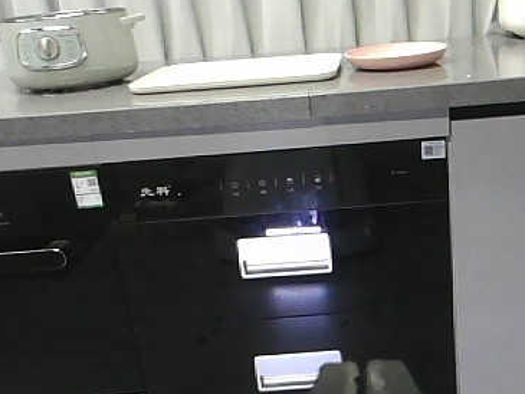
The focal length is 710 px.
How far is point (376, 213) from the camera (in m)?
1.243
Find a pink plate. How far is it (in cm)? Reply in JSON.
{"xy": [368, 61], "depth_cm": 130.0}
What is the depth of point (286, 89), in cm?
120.7
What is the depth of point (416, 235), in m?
1.258
